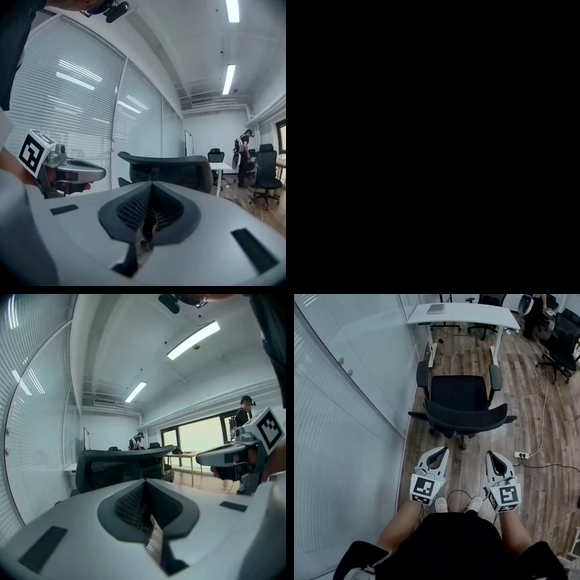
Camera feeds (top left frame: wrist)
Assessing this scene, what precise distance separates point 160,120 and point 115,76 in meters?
1.161

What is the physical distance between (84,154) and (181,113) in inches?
142.04

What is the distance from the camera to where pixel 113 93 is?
0.874m

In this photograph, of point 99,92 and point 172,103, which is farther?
point 172,103

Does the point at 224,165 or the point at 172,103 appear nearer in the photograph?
the point at 224,165

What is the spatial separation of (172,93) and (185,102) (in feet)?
3.837

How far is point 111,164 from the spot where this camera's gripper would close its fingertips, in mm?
823

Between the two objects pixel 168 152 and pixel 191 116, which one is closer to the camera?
pixel 168 152

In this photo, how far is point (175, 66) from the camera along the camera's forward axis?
6.237ft

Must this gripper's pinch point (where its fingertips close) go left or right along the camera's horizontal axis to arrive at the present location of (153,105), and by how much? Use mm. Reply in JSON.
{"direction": "right", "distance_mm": 203}

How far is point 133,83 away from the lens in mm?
1158

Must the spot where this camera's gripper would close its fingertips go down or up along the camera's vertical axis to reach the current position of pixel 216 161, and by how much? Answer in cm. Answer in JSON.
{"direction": "down", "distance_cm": 48.5}

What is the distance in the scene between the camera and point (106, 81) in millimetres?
797

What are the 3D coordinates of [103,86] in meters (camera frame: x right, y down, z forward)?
(-0.439, -0.611, 0.779)

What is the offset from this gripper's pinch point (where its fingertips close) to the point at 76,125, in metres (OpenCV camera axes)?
(-0.564, -0.194, 0.501)

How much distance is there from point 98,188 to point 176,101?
11.071ft

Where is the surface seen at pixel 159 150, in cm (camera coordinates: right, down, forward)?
(31.7, 14.7, 159.9)

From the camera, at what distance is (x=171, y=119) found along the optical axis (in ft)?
7.453

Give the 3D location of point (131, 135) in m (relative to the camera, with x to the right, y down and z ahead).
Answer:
(-0.154, -0.103, 1.074)

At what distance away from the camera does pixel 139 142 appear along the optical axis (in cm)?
119.4

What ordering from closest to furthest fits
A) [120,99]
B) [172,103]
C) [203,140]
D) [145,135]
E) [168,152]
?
[120,99]
[145,135]
[168,152]
[172,103]
[203,140]

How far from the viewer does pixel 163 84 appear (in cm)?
200.4

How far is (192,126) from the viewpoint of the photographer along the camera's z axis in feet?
10.983

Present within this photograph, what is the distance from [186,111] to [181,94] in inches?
29.78

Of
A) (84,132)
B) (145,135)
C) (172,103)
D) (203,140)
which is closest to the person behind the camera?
(84,132)

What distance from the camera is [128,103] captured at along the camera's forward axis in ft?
3.493

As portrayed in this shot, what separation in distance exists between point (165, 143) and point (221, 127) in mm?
2879
